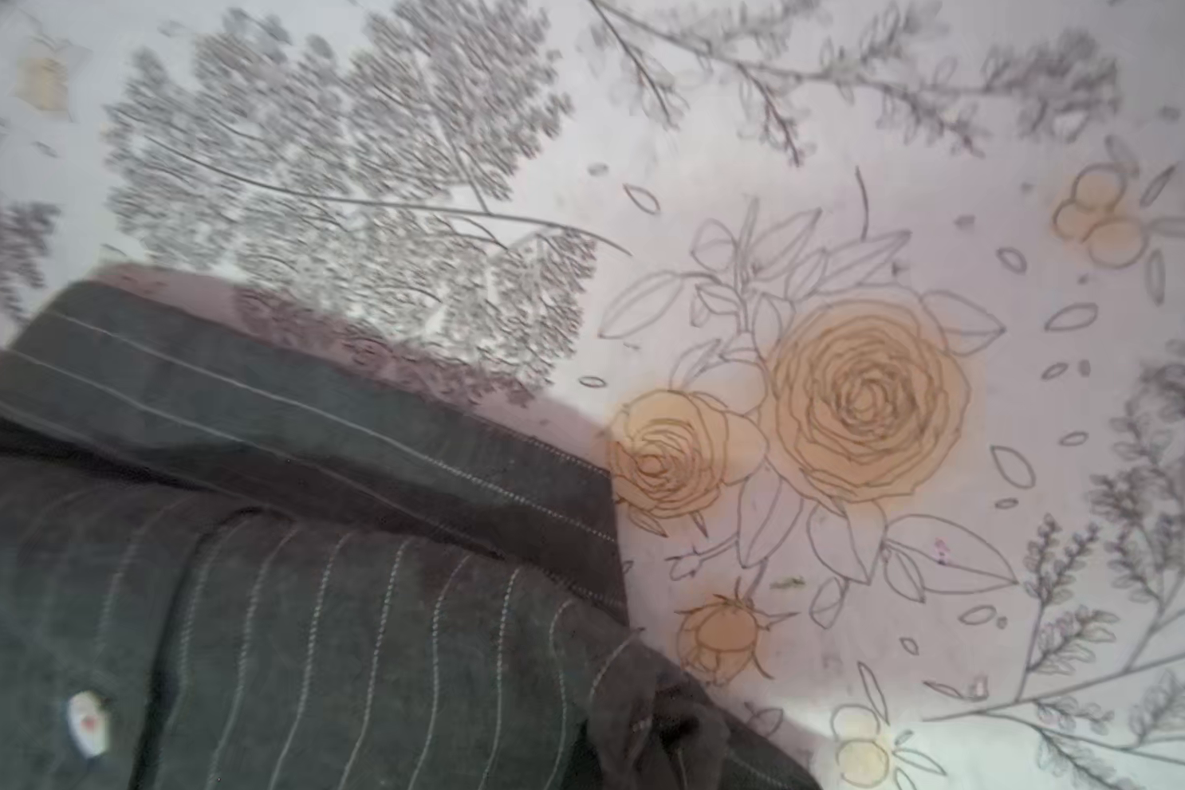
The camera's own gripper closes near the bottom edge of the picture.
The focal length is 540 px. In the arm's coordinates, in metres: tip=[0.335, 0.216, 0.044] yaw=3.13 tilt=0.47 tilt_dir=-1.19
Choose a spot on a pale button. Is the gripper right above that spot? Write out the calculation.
Pale button: at (84, 707)
Going straight down, the gripper lands at: (639, 679)
Offset right in the picture ≈ -0.092 m
Offset up in the picture ≈ 0.008 m (as if seen from straight overhead; perspective puts the point's pixel below the landing spot)
Picture right, in the arm's axes = (cos(yaw), sin(yaw)) = (cos(3.13), sin(3.13)) = (-1.000, 0.012)
Picture up, in the arm's axes = (-sin(yaw), cos(yaw)) = (-0.012, -1.000)
Move = offset right × picture right + offset up × picture up = -0.092 × (-1.000, 0.012) + 0.008 × (-0.012, -1.000) = (0.092, -0.009) m
Target = tip + move = (0.335, 0.216) + (0.092, -0.009) = (0.427, 0.207) m
Distance to move = √(0.092² + (-0.009)²) = 0.092 m
Lined up (within 0.02 m)? 0.092 ≥ 0.02, so no
